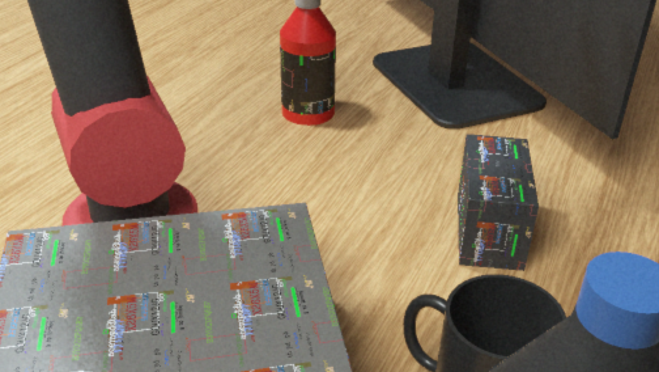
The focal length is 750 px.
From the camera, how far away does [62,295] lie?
54.6 centimetres

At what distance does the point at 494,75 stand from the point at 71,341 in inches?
28.12

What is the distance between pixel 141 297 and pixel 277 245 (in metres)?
0.112

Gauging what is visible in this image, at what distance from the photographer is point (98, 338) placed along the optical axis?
20.14 inches

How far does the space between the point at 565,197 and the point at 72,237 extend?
0.512m

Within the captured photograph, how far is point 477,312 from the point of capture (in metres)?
0.559

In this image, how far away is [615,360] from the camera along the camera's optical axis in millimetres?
239

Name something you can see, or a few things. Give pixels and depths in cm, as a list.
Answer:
- bottle [307,62]: 88.5 cm
- box [179,368]: 49.0 cm

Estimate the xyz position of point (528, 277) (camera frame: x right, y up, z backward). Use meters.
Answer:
(0.192, -0.087, -0.706)

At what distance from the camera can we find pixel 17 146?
2.895 ft

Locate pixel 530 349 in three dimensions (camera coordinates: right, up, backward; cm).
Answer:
(7.5, -6.1, -27.5)

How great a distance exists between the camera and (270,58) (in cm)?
108.9

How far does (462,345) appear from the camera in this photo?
1.607 ft

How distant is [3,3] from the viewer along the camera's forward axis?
1.230m

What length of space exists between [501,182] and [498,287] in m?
0.174
